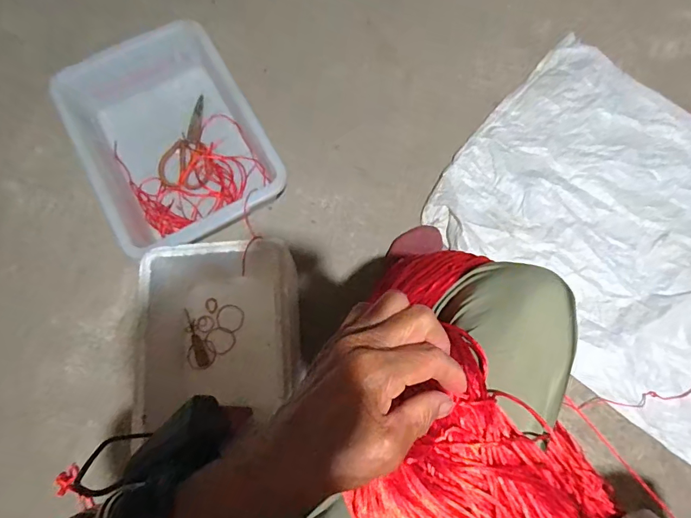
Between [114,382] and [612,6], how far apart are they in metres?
1.335

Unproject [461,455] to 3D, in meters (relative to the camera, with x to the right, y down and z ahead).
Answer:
(0.072, 0.121, 0.249)

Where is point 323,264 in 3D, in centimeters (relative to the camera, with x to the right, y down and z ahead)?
(-3.8, 1.3, 80.5)

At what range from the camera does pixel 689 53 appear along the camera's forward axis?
95.1 centimetres

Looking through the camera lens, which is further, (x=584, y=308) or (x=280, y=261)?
(x=584, y=308)

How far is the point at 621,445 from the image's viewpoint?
26.98 inches

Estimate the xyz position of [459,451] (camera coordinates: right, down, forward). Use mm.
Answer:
(70, 118, 251)

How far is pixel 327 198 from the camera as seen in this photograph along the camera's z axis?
0.858 m

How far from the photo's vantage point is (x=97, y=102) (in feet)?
2.776

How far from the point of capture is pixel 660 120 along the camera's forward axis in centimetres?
87.1

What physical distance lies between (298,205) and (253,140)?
149 millimetres

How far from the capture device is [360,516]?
0.891ft

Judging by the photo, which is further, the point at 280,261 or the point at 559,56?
the point at 559,56

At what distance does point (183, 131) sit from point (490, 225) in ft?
2.097

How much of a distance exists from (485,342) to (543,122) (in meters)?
0.749

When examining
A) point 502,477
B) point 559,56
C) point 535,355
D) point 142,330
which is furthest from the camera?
point 559,56

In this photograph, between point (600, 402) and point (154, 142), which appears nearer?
point (600, 402)

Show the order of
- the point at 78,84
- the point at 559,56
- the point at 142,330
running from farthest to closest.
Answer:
the point at 559,56
the point at 78,84
the point at 142,330

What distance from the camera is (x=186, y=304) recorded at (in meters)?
0.766

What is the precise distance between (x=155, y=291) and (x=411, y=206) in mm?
477

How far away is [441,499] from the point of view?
0.254 meters

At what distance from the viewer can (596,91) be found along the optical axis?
2.937 ft

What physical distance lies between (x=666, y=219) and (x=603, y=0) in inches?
22.27
